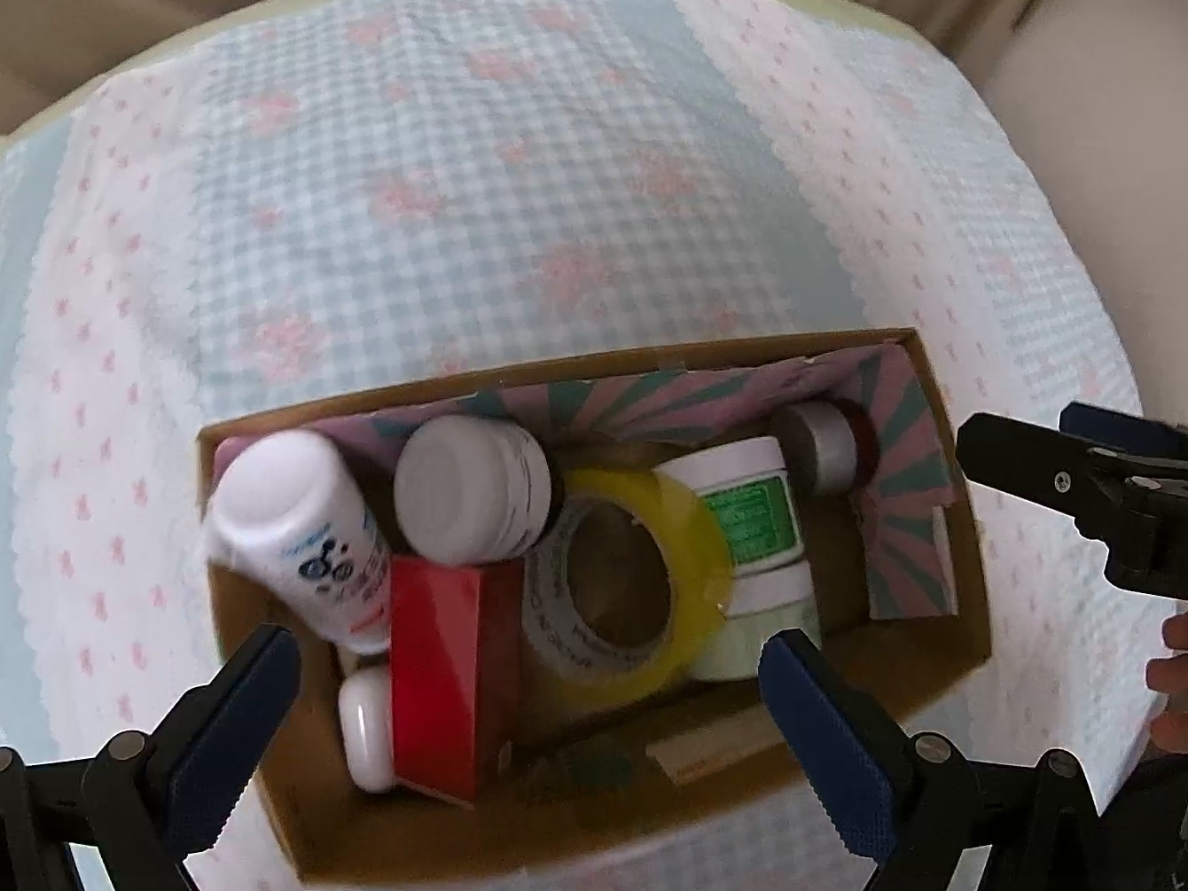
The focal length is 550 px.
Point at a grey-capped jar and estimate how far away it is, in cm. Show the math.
Location: (465, 492)
Endpoints: (394, 490), (553, 490)
Size in pixels = 553 - 394 = 159 px
Actual size ≈ 6.0 cm
Depth = focal length · actual size / size in pixels = 550 · 6.0 / 159 = 20.8 cm
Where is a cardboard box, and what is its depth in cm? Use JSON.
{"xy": [966, 544], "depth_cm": 19.5}
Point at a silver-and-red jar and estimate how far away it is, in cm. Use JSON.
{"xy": [824, 456], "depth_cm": 24.1}
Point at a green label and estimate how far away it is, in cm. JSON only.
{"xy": [749, 522], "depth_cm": 21.7}
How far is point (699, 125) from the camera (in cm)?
33.4
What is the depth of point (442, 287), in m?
0.29
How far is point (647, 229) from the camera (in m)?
0.31
